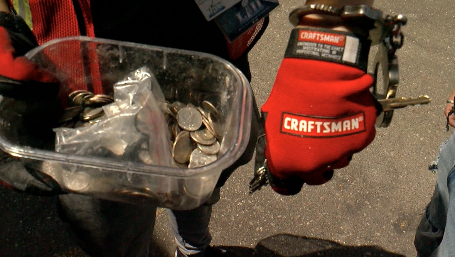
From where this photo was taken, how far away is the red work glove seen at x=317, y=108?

16.7 inches

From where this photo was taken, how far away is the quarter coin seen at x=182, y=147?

18.9 inches

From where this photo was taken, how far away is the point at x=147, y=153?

17.3 inches

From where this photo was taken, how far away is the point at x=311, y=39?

17.0 inches

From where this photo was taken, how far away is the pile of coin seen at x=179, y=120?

19.1 inches

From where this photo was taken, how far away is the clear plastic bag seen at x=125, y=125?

17.8 inches

